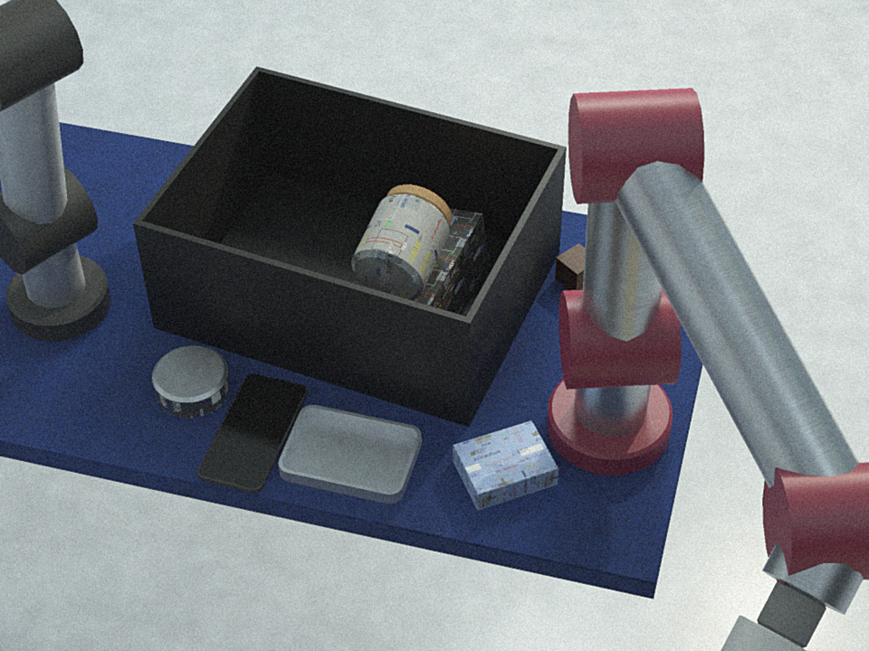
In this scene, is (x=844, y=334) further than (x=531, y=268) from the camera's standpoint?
Yes

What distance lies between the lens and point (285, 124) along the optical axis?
200.0 centimetres

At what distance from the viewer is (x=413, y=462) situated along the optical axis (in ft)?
5.72

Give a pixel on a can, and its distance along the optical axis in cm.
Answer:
(191, 382), 179.2 cm

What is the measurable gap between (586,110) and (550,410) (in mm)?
411

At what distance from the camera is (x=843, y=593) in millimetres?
1374

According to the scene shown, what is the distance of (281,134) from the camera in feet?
6.61

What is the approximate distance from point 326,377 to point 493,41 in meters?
1.73

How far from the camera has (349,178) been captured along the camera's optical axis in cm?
202.2

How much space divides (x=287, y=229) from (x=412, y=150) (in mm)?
191

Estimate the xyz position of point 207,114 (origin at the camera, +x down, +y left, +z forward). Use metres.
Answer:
(-0.428, 0.459, 3.255)

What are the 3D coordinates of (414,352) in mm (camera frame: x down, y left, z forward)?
(29, 22, 1734)

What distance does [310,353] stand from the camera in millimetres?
1809

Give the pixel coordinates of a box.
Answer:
(505,465)

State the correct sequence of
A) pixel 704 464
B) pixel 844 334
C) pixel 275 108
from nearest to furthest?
1. pixel 275 108
2. pixel 704 464
3. pixel 844 334

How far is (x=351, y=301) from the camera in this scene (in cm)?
171.6

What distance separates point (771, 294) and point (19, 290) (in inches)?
58.50

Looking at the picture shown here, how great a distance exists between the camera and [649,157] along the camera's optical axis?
4.802ft

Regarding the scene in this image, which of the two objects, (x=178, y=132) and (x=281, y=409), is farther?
(x=178, y=132)
